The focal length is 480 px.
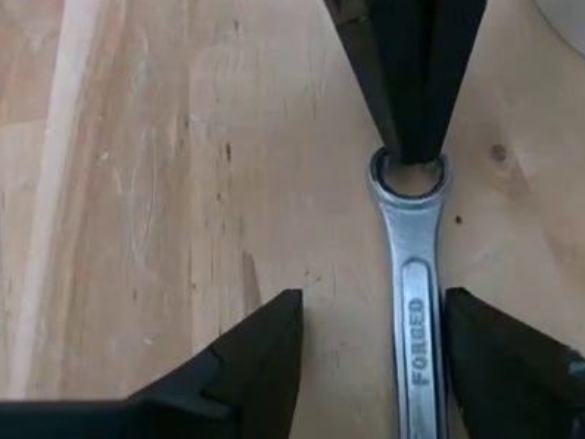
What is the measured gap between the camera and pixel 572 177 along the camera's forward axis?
0.302 ft

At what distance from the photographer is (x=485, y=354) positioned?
0.235 ft

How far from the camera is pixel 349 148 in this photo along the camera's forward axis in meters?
0.095

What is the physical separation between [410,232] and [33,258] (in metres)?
0.073

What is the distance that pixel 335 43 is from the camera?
105mm

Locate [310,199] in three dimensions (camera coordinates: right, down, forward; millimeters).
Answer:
(4, -4, 92)

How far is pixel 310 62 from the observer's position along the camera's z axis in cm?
10.3

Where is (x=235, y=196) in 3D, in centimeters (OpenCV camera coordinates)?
(-1.1, -0.4, 9.5)

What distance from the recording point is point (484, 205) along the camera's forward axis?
0.087 meters

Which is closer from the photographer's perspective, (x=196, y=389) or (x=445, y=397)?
(x=196, y=389)

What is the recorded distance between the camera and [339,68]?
0.102 m

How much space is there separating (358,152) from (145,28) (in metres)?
0.065

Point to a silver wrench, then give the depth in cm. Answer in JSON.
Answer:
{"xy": [417, 342], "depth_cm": 8.0}

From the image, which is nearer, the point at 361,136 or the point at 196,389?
the point at 196,389

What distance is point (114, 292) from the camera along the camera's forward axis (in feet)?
0.300

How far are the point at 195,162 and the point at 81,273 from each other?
0.030m

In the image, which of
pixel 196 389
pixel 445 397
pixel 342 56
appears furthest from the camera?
pixel 342 56

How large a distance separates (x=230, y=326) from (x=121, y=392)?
0.022m
